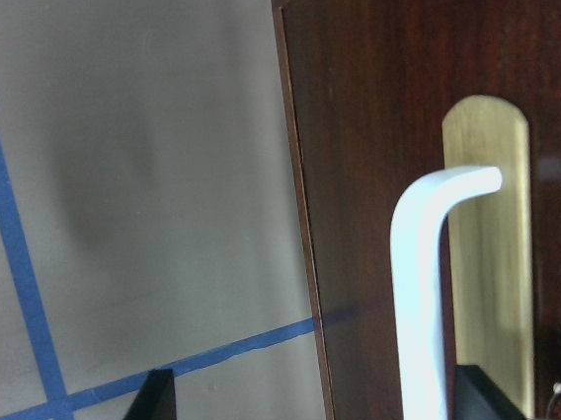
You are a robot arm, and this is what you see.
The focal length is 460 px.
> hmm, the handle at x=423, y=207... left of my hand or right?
right
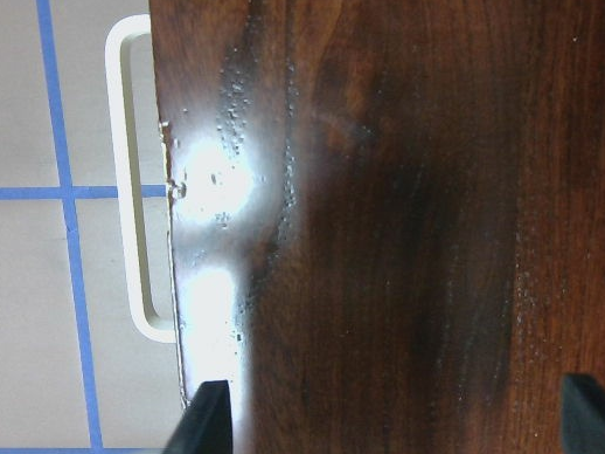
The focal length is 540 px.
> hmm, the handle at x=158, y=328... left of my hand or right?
left
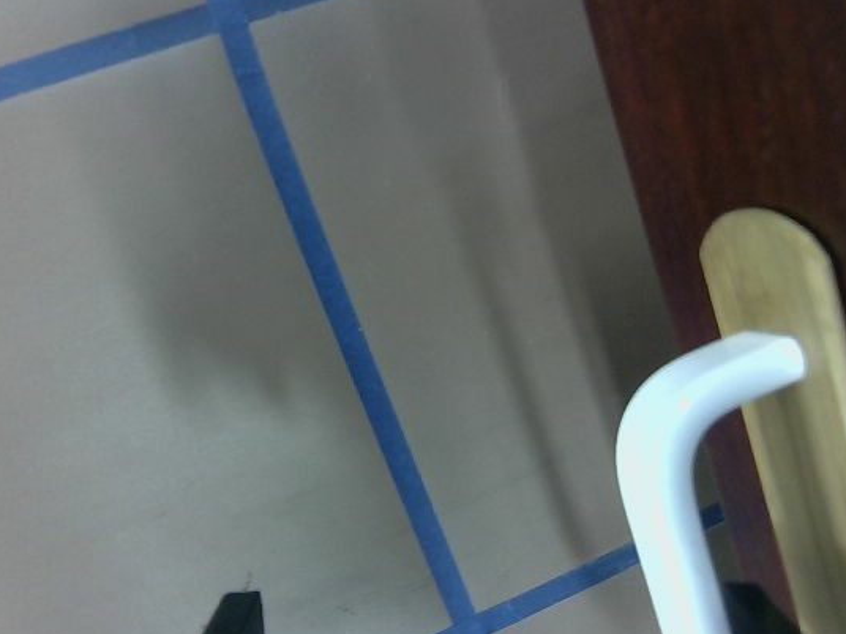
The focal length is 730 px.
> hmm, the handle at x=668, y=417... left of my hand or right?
right
